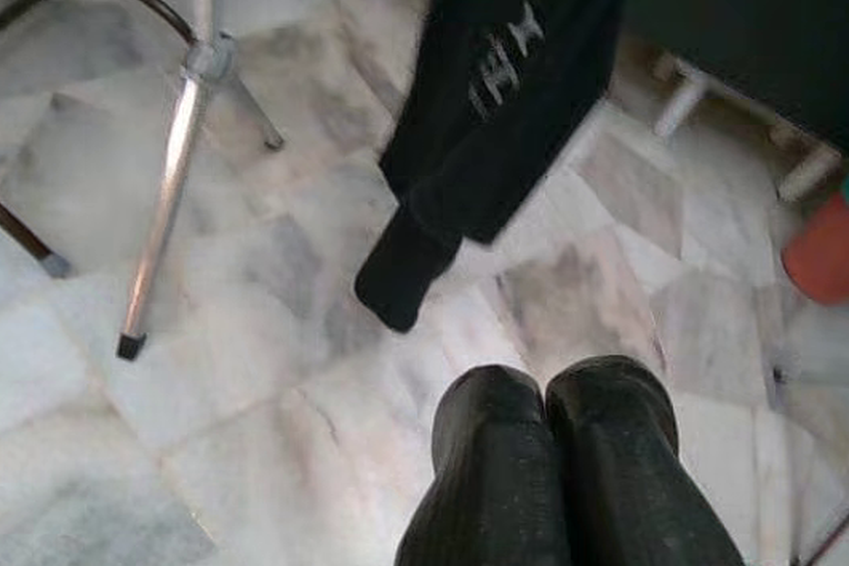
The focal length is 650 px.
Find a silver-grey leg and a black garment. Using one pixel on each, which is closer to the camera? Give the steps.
Silver-grey leg: pixel (194, 99), depth ≈ 69.7 cm
Black garment: pixel (514, 66), depth ≈ 55.9 cm
Compare the depths: 55.9 < 69.7
Closer: black garment
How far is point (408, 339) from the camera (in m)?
0.980
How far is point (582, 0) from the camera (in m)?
0.486
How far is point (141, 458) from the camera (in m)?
0.758
